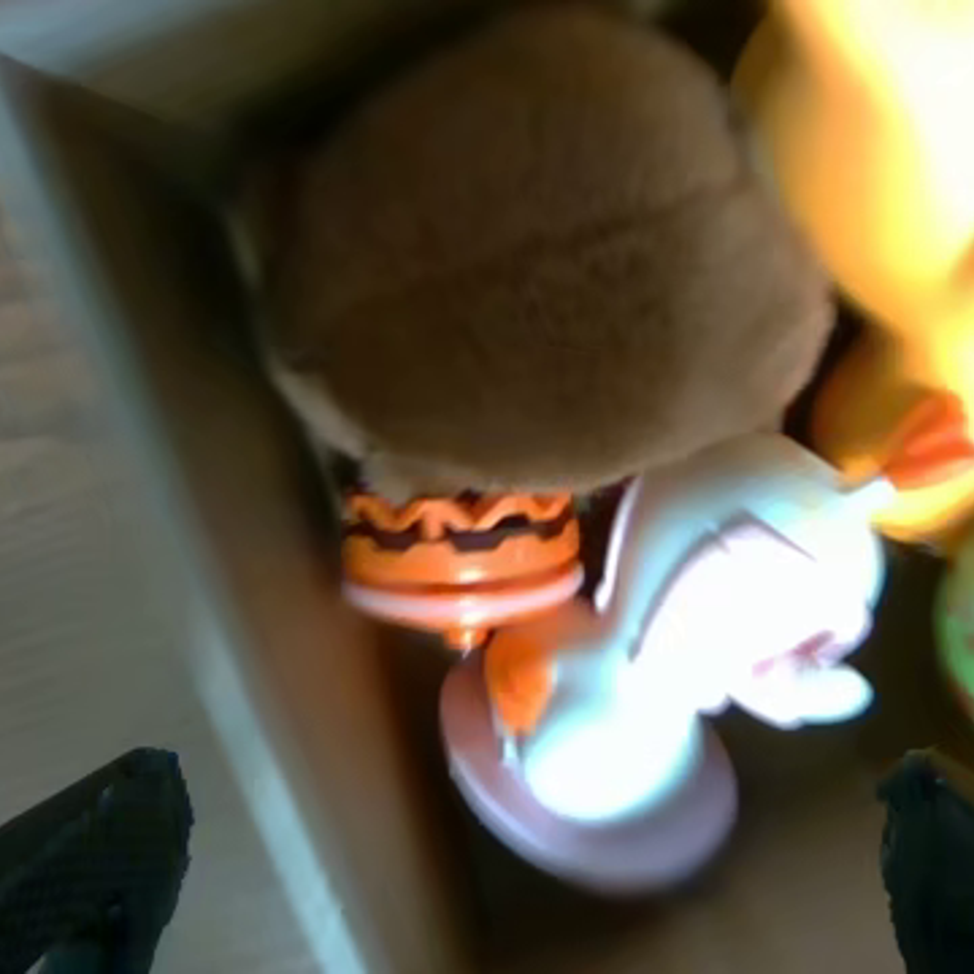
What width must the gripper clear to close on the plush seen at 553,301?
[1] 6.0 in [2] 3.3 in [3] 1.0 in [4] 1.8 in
2
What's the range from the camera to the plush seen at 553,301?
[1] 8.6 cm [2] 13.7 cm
2
